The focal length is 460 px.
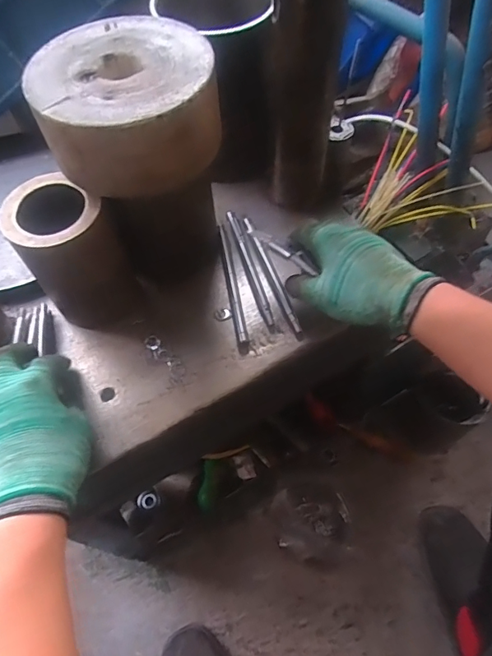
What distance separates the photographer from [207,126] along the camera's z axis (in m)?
0.371

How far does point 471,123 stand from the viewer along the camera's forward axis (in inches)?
20.78

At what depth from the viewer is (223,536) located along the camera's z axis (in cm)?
76.8

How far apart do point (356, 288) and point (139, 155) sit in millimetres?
206

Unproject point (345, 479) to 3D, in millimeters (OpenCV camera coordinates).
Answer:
(173, 263, 802)

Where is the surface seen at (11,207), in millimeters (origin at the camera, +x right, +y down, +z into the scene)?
(-205, -105, 405)

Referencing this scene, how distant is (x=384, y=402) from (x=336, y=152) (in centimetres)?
51.7

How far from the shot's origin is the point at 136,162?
35.4cm

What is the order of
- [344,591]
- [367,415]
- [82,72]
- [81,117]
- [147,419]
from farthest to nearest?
[367,415] > [344,591] > [147,419] > [82,72] > [81,117]

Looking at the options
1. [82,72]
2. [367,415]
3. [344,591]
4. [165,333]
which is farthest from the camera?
[367,415]

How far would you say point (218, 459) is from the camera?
0.817 metres

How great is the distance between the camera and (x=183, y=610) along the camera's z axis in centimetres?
73.6

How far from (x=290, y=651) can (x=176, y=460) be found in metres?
0.339

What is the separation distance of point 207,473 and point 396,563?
1.113 feet

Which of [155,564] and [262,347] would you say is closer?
[262,347]

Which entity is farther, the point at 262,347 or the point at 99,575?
the point at 99,575

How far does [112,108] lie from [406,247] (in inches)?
17.98

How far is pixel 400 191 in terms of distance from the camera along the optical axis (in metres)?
0.656

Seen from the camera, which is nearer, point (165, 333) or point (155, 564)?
point (165, 333)

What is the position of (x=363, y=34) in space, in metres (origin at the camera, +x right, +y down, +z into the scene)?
(0.172, -0.431, 0.679)

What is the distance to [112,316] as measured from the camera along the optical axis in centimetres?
48.1

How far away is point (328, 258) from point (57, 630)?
0.350m

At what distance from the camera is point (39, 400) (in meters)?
0.365
